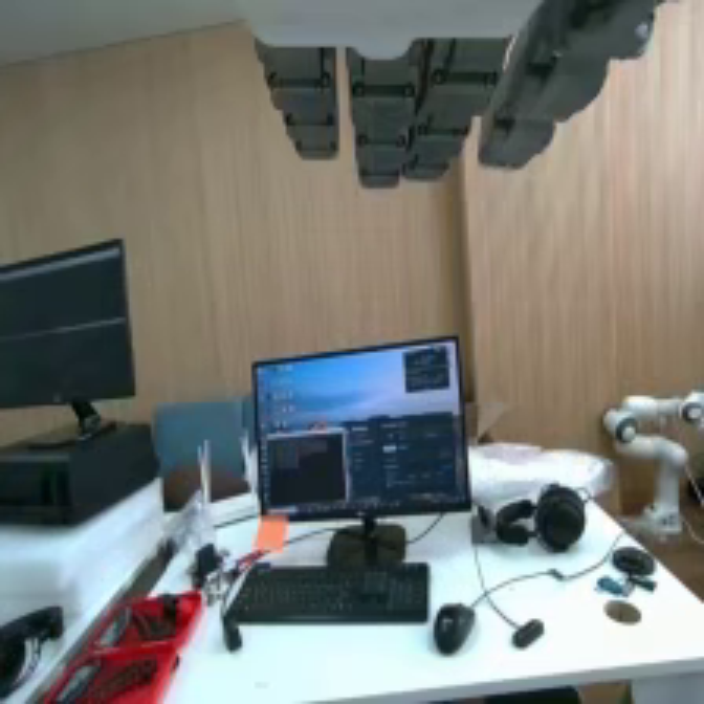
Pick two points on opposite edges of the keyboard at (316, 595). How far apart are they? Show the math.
True size ≈ 42.4 cm
Edge pixels: (239, 597), (425, 593)
Size in the image = √((425 − 239)² + (597 − 593)²) = 186 px
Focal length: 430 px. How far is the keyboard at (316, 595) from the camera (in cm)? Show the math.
Depth = focal length × true size / size in the image = 430 × 42.4 / 186 = 98.0 cm
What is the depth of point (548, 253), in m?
2.49
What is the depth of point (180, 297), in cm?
286.2
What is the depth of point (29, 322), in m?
1.26
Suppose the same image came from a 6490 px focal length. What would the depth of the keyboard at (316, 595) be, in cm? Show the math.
Depth = focal length × true size / size in the image = 6490 × 42.4 / 186 = 1479.4 cm
